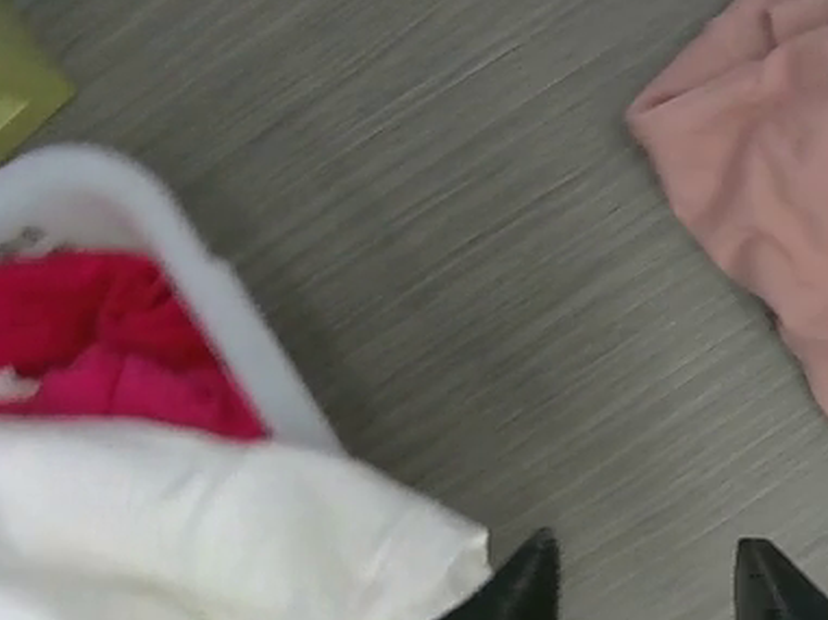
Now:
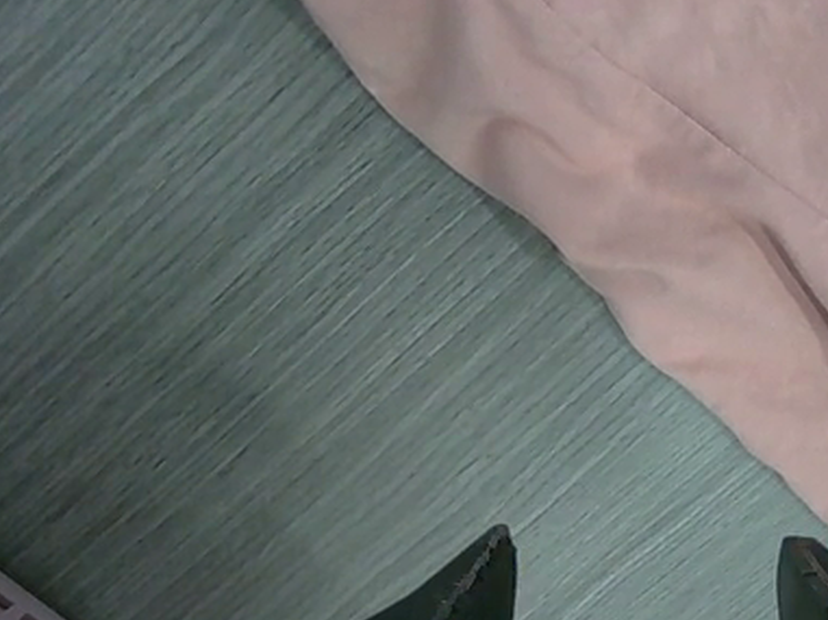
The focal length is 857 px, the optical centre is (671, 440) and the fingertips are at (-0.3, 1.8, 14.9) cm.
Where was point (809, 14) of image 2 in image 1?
out of view
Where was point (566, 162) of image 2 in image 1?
[793, 269]
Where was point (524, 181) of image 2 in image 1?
[764, 278]
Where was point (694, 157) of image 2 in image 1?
out of view
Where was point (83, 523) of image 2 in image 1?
[418, 467]
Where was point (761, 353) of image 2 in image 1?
out of view
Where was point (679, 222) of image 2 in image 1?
out of view
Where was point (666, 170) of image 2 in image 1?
out of view
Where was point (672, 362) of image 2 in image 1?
out of view
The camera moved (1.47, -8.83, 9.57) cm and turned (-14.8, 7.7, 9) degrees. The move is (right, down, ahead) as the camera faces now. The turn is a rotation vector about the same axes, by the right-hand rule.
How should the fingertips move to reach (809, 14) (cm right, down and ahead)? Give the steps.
Match in image 1: out of view, so can't triangulate
Depth ≈ 22.4 cm
Right of the camera = (x - centre x) · depth / focal length = (809 - 671) · 22.4 / 857 = 3.6 cm
Down from the camera = (y - centre y) · depth / focal length = (14 - 440) · 22.4 / 857 = -11.1 cm
From the fingertips = (right, down, depth) - fingertips = (3.6, -11.1, 22.4) - (-0.3, 1.8, 14.9) = (3.9, -12.9, 7.5) cm
Between the fingers? no
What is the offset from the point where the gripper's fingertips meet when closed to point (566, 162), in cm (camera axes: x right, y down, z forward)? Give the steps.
Match in image 1: (793, 269)
Lens distortion: small
Corrected for the turn = (793, 269) rotated by (14.8, -7.7, -9) degrees = (634, 14)
Shift in y = 14 - 162 = -148 px
Pixels from centre = 14 - 440 = -426 px
Depth = (focal length · move down - pixels from centre · move ahead) / shift = (857 · (-8.83) - (-426) · 9.57) / (-148) = (-7567.31 - (-4076.82)) / (-148) = -3490.49 / (-148) = 23.6 cm
Right of the camera = (x - centre x) · depth / focal length = (566 - 671) · 23.6 / 857 = -2.9 cm
Down from the camera = (y - centre y) · depth / focal length = (162 - 440) · 23.6 / 857 = -7.7 cm
From the fingertips = (right, down, depth) - fingertips = (-2.9, -7.7, 23.6) - (-0.3, 1.8, 14.9) = (-2.6, -9.5, 8.7) cm
Between the fingers? no
